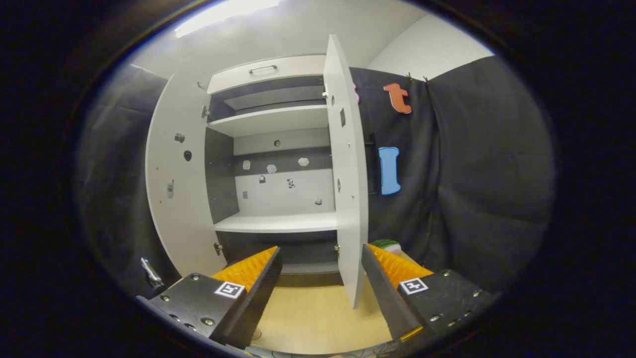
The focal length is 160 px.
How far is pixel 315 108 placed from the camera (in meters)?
0.49

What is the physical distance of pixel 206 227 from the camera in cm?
44.1

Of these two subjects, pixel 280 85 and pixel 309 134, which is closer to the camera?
pixel 280 85

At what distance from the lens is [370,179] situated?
0.88 m

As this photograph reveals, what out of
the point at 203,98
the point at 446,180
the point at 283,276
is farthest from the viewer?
the point at 446,180

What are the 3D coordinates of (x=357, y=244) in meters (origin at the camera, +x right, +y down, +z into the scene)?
(0.072, 0.132, 0.275)

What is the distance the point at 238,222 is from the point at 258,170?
1.001 feet

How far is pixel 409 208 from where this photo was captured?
0.91 m

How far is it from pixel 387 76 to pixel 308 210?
1164 millimetres

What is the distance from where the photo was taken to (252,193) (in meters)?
0.76

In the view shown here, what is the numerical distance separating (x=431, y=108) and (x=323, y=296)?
1435mm

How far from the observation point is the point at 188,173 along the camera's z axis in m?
0.38

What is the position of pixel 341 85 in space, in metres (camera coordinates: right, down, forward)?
(0.045, -0.224, 0.265)

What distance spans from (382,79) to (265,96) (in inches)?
31.81

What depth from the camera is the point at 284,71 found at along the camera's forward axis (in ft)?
1.52

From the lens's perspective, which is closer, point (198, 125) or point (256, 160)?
point (198, 125)

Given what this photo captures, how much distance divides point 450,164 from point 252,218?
122.3 centimetres

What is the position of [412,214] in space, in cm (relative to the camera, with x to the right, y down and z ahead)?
(63.2, 24.3, 92.1)

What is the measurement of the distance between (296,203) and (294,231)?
266 mm

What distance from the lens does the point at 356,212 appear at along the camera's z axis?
0.27 meters

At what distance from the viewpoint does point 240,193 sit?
0.75m

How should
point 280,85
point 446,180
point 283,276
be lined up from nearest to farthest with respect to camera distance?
point 280,85 < point 283,276 < point 446,180

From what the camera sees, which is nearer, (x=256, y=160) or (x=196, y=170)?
(x=196, y=170)
